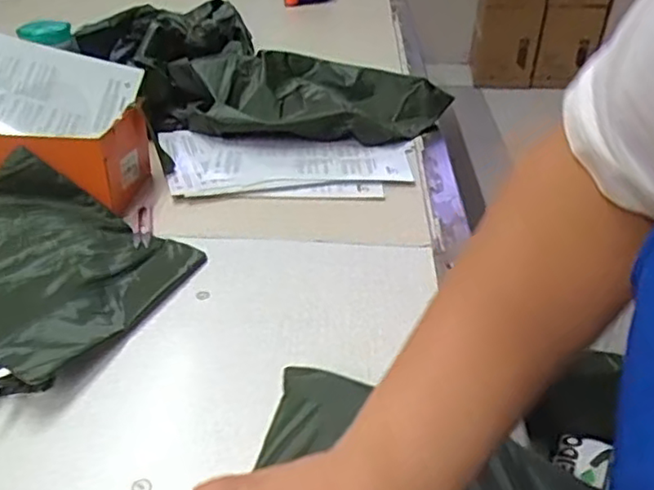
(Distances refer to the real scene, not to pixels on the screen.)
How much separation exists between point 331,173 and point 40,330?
0.50m

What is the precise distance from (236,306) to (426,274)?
0.702ft

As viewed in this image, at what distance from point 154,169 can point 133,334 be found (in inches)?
15.68

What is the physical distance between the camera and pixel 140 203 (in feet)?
2.75

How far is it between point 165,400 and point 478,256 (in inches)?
12.64

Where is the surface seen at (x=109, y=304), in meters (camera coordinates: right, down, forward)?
(-0.219, 0.060, 0.630)

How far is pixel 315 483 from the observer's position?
31.2cm

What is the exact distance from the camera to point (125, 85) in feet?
2.81

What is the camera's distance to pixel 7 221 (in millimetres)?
709

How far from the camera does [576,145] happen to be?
329 mm

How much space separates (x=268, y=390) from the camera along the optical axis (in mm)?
572

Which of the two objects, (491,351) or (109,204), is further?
(109,204)

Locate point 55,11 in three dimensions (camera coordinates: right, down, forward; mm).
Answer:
(-1029, -890, 2345)

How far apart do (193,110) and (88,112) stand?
0.20 metres

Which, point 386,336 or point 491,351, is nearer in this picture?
point 491,351

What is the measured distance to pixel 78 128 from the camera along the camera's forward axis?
2.803 feet

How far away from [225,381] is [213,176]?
411mm

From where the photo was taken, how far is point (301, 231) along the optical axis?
80.3cm

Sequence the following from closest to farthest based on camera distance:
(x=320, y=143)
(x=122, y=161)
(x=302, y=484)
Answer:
(x=302, y=484) → (x=122, y=161) → (x=320, y=143)

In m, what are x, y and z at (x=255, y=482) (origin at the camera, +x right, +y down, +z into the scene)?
(-0.036, 0.120, 0.323)

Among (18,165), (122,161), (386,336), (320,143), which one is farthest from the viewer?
(320,143)

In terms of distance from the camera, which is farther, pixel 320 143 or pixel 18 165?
pixel 320 143

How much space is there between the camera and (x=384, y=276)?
0.72 metres
